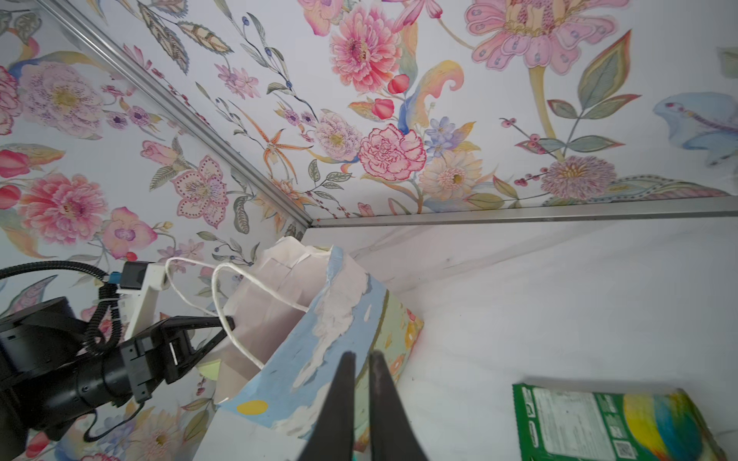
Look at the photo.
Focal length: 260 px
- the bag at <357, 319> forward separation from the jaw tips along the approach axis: 165 mm
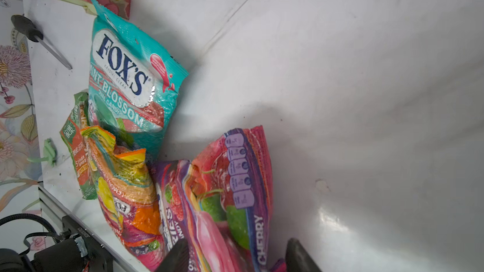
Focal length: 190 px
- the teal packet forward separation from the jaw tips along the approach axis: 111 mm
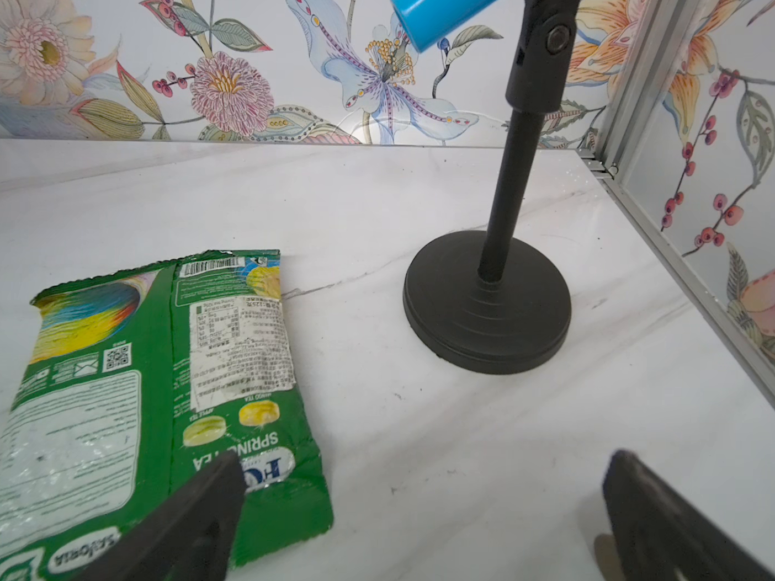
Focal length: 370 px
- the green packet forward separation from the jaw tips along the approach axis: 76 mm
